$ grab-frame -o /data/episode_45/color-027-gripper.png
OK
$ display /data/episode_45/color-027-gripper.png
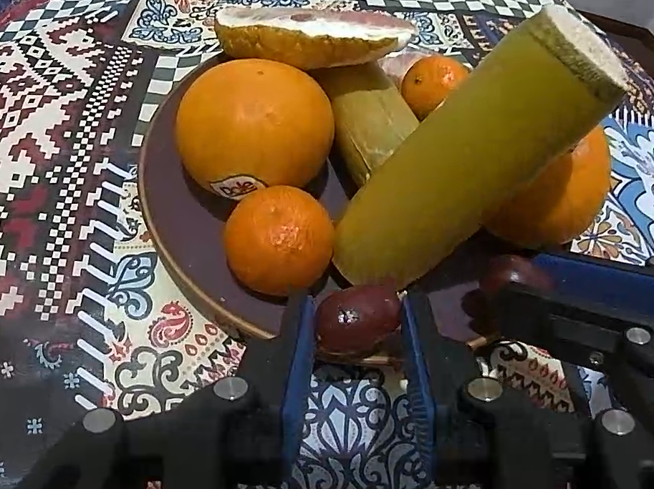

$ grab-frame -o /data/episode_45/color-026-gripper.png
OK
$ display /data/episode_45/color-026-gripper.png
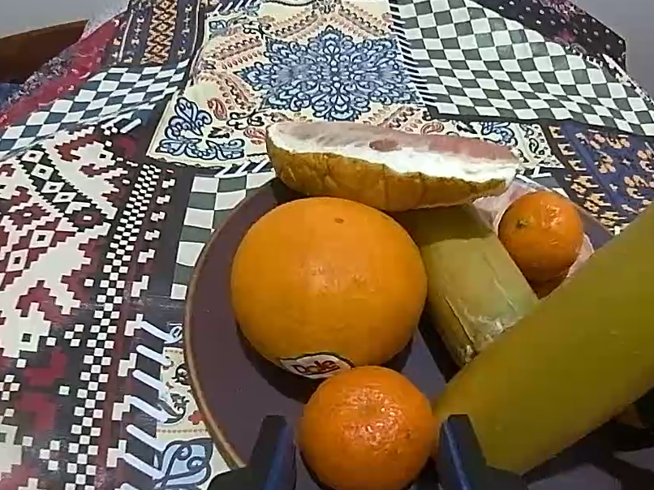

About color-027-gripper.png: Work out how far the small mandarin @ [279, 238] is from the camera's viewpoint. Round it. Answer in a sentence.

The camera sees the small mandarin @ [279, 238] at a depth of 14 cm.

